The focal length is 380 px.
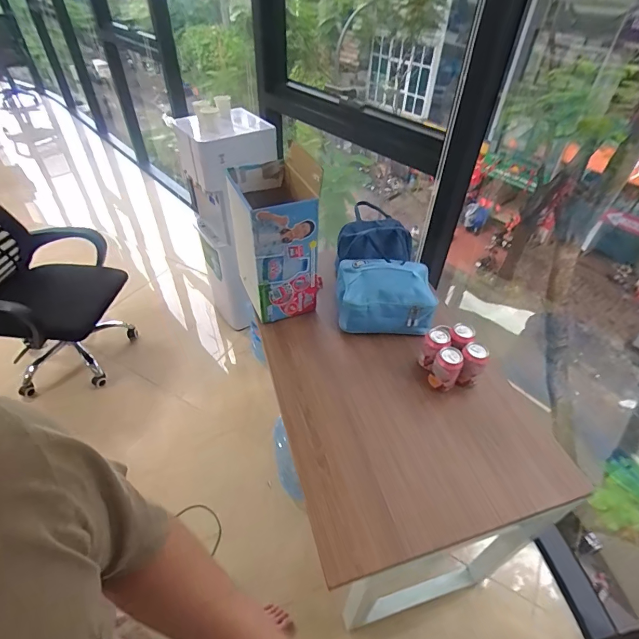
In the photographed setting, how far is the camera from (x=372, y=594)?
1.182 metres

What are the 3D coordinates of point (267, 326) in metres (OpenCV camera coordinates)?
(-0.150, 0.020, 1.109)

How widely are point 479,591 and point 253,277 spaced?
127.7 cm

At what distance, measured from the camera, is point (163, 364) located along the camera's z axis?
198.9 cm

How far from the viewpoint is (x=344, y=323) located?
1088mm

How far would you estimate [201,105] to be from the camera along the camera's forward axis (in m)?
1.580

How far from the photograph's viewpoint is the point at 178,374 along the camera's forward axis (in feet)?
6.449

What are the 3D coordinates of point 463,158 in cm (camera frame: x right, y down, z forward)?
(46.9, -52.5, 125.0)

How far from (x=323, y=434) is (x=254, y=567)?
2.778 ft

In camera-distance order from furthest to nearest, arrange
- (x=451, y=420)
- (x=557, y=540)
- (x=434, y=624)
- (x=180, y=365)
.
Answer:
(x=180, y=365) → (x=557, y=540) → (x=434, y=624) → (x=451, y=420)

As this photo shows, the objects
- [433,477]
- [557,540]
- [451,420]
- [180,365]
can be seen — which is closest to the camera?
[433,477]

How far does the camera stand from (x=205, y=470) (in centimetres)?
169.5

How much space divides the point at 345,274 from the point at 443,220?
0.549 meters

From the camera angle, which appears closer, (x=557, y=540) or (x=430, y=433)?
(x=430, y=433)

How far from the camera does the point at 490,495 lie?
0.803 meters

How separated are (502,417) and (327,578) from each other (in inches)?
22.29

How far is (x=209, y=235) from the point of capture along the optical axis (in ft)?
6.075

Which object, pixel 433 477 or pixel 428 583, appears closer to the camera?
pixel 433 477

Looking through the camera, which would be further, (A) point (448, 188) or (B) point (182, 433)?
(B) point (182, 433)

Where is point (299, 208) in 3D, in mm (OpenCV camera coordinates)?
(-48, -266, 917)

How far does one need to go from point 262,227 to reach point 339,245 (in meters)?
0.329

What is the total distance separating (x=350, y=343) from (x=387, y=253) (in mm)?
337

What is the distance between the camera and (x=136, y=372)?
195.6 cm
